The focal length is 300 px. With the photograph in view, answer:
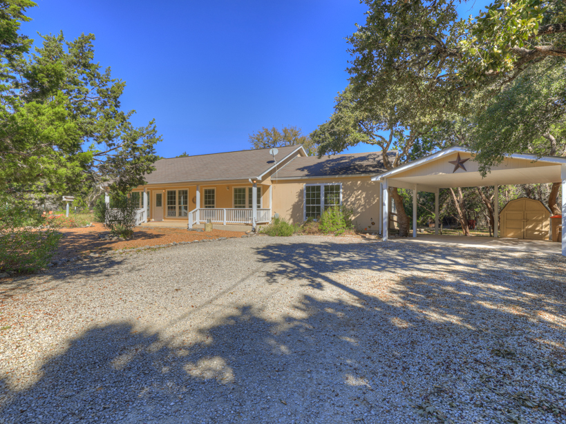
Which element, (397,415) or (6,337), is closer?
(397,415)

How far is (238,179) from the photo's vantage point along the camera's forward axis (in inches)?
653

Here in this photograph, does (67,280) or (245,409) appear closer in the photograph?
(245,409)

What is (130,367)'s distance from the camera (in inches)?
125

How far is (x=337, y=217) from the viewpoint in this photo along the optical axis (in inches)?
593

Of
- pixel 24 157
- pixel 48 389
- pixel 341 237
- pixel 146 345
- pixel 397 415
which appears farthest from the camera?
pixel 341 237

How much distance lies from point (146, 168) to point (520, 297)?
13.7m

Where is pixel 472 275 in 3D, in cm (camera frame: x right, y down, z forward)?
(433, 144, 661)

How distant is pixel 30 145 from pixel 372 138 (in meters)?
13.6

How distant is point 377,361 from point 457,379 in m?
0.76

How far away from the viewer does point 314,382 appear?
2830mm

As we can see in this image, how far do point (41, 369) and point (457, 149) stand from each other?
1185 cm

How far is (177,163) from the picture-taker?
23.4m

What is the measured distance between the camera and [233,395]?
2.69 metres

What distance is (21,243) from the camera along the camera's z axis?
253 inches

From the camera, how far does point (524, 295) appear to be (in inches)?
198

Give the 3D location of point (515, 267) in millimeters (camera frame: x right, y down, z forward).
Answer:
(5962, 1419, 7331)

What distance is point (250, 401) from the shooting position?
8.54 feet

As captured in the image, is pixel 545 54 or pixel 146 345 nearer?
pixel 146 345

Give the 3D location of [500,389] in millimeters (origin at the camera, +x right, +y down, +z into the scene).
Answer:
(1971, 1600, 2603)

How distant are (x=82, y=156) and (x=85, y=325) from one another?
2.93 metres

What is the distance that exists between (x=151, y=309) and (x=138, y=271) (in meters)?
2.97

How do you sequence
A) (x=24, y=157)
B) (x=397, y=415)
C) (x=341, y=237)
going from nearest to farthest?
1. (x=397, y=415)
2. (x=24, y=157)
3. (x=341, y=237)
